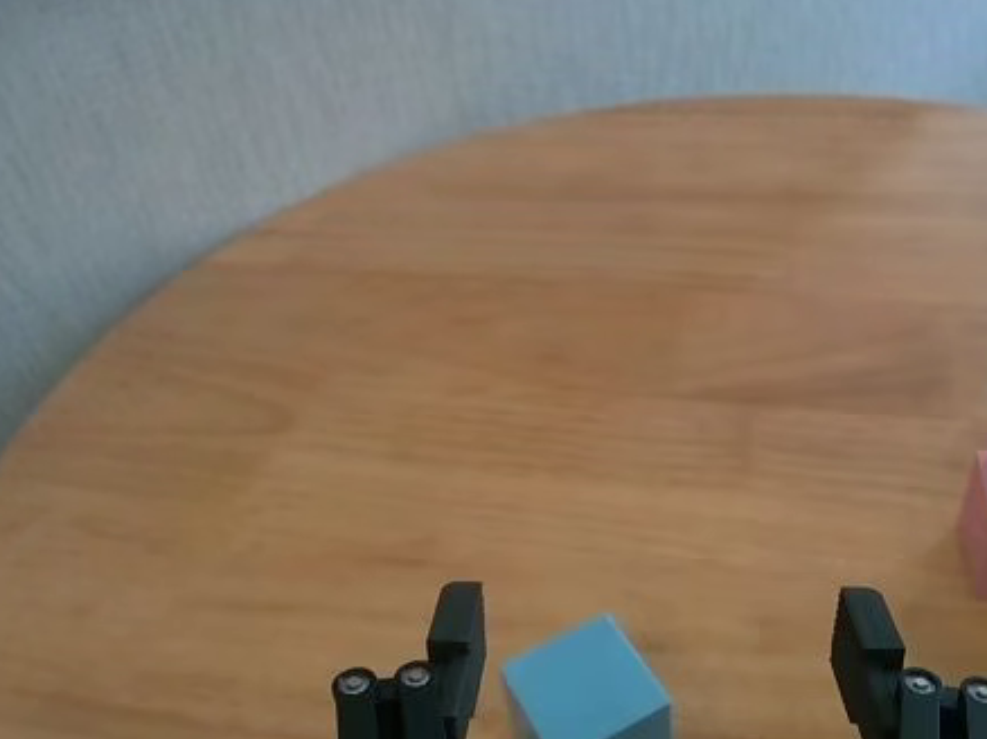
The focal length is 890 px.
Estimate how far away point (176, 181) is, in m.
0.42
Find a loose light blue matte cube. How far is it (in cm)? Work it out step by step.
Position in the image: (587, 695)
Edge pixels: (519, 727), (662, 686)
Apparent span = sqrt((662 - 519)**2 + (727 - 686)**2) = 149 px
True span ~ 3.4 cm
Depth = focal length * true span / apparent span = 890 * 3.4 / 149 = 20.3 cm
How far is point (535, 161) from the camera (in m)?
0.50
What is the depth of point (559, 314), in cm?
37.8
